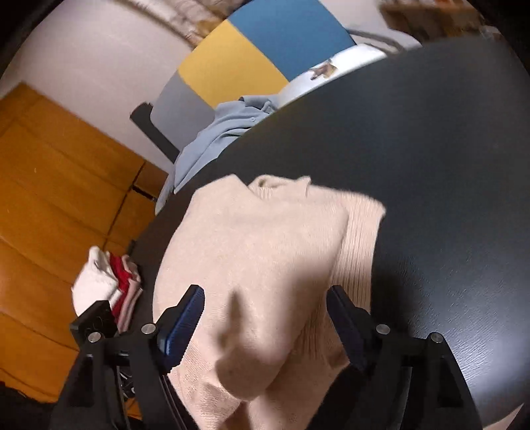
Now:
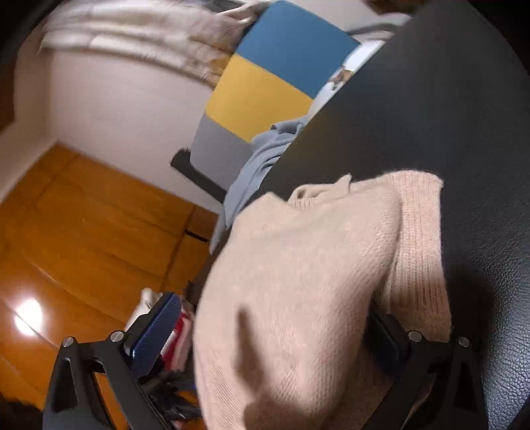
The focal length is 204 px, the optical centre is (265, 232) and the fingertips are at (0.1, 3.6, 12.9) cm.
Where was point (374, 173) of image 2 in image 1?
[332, 184]
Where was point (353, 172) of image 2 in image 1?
[313, 173]
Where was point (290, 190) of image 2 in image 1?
[251, 174]
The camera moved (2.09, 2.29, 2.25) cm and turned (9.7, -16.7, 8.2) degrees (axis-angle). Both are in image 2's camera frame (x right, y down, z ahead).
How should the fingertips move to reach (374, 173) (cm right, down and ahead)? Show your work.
In image 1: (332, 184)
Lens distortion: too large to triangulate
Estimated depth ≈ 16.4 cm
Right of the camera ≈ 10.2 cm
Down from the camera ≈ -5.5 cm
Offset = (right, down, depth) − fingertips = (10.2, -5.5, 16.4) − (0.1, 3.6, 12.9) = (10.1, -9.1, 3.5) cm
Between the fingers? no
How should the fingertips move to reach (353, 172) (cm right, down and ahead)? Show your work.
In image 1: (313, 173)
Lens distortion: too large to triangulate
Estimated depth ≈ 19.5 cm
Right of the camera ≈ 9.3 cm
Down from the camera ≈ -6.3 cm
Offset = (right, down, depth) − fingertips = (9.3, -6.3, 19.5) − (0.1, 3.6, 12.9) = (9.2, -9.9, 6.6) cm
Between the fingers? no
